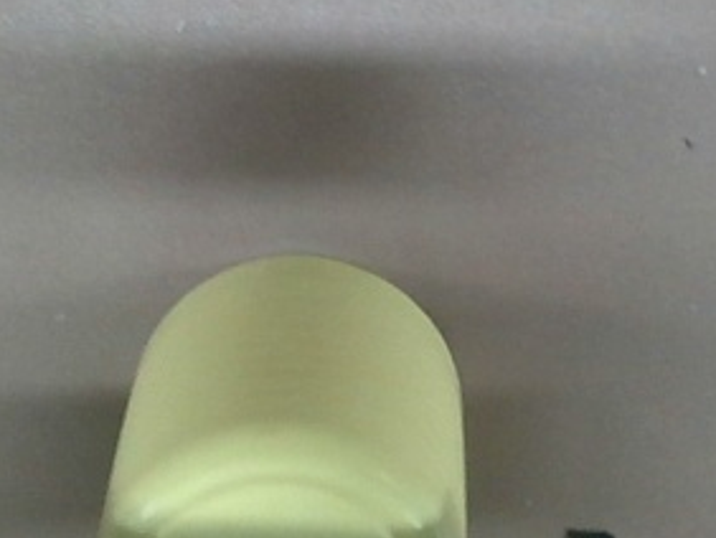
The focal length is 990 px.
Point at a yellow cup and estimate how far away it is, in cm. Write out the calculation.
Location: (283, 536)
Endpoints: (102, 513), (465, 513)
Size in pixels = 465 - 102 = 363 px
Physical size ≈ 5.6 cm
Depth = focal length · physical size / size in pixels = 990 · 5.6 / 363 = 15.3 cm
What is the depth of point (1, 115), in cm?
21.7
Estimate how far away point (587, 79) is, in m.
0.218
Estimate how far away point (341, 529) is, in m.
0.141
